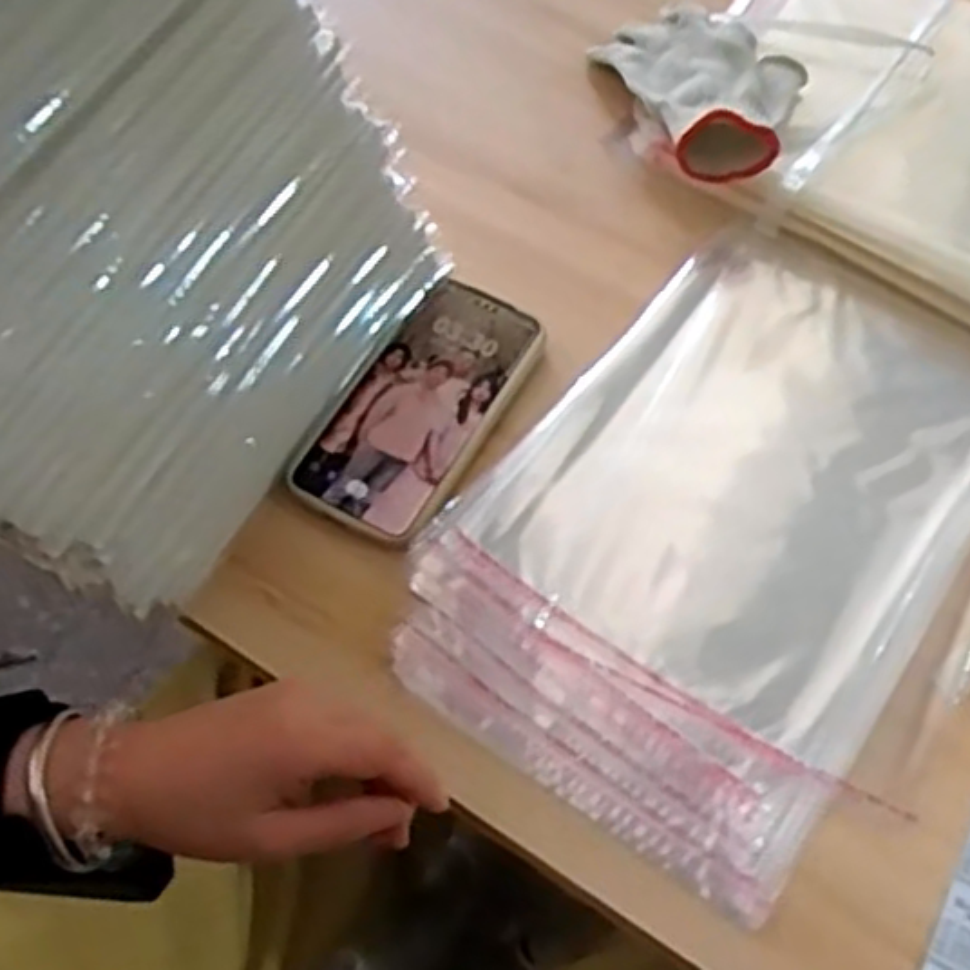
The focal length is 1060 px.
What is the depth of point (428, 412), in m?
0.606
